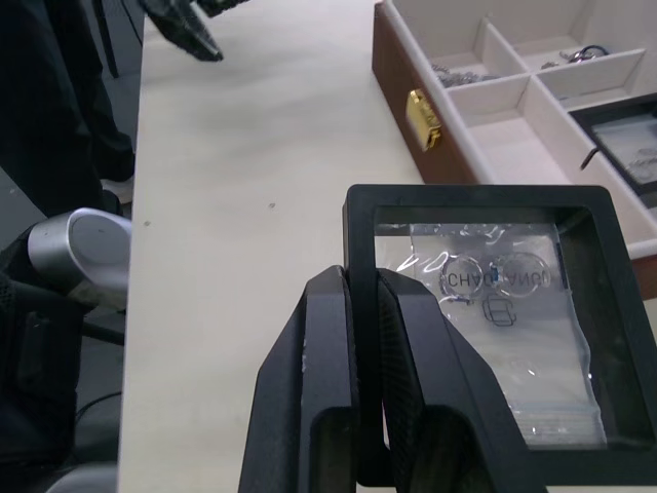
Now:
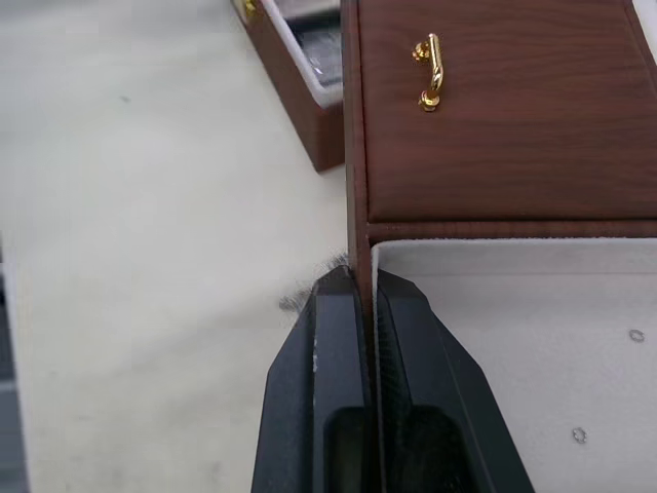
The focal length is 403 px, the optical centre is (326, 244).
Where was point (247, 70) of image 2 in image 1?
hidden
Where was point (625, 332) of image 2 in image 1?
out of view
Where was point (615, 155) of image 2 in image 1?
out of view
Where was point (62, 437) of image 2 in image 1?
out of view
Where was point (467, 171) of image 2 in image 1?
out of view
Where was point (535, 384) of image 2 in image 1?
out of view
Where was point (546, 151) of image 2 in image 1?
out of view
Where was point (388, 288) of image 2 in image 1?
on the gripper
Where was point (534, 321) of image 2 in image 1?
out of view
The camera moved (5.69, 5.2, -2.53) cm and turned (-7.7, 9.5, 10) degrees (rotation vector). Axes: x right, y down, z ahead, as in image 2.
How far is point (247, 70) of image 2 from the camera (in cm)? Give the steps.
In image 1: hidden, so can't triangulate
Estimated depth ~ 26.5 cm
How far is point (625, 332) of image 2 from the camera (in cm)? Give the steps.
In image 1: out of view, so can't triangulate
Estimated depth ~ 11.0 cm
